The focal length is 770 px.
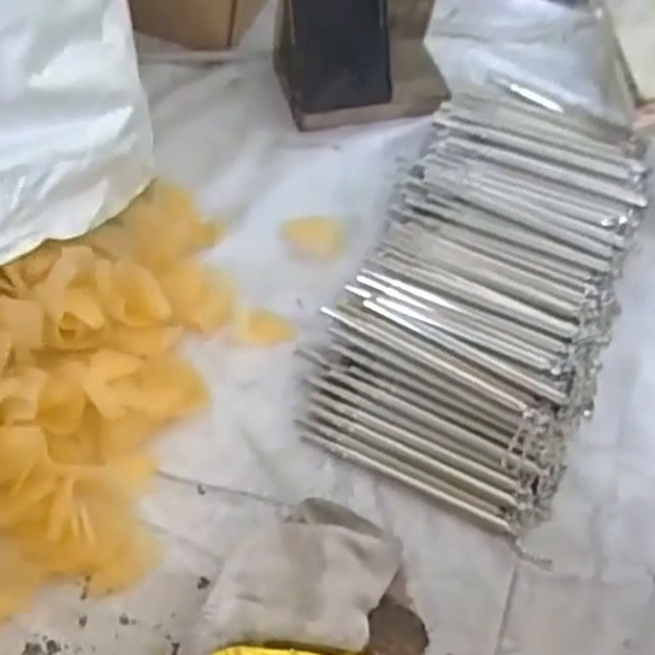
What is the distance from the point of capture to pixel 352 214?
60.1cm

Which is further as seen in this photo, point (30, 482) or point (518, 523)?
point (518, 523)

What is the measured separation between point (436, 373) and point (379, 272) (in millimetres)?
82

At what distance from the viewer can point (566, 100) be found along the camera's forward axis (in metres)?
0.73

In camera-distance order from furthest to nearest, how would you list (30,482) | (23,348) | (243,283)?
(243,283) → (23,348) → (30,482)

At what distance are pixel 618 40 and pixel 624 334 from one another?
0.25 metres

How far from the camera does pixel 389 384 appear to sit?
0.50m

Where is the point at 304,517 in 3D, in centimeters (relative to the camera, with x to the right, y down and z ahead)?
(-1.3, 10.2, 40.7)

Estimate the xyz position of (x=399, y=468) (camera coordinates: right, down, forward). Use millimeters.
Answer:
(44, 89, 483)

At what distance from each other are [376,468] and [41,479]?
0.671 ft

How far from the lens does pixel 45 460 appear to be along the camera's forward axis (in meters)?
0.41

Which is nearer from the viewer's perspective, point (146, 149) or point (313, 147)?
point (146, 149)

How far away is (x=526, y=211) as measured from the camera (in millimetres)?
580

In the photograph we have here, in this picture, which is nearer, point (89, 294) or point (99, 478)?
point (99, 478)

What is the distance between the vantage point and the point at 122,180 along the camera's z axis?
53.6cm

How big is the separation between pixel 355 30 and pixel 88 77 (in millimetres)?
239

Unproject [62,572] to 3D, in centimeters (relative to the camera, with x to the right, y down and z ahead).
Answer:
(-14.9, 13.7, 40.6)

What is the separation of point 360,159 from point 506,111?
126 mm

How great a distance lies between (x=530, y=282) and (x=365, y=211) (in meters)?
0.13

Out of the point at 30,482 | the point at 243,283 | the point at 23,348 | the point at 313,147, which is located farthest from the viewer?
the point at 313,147

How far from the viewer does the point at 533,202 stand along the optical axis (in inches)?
22.94

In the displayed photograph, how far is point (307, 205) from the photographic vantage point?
604 mm

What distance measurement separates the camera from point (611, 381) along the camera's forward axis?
55.2cm
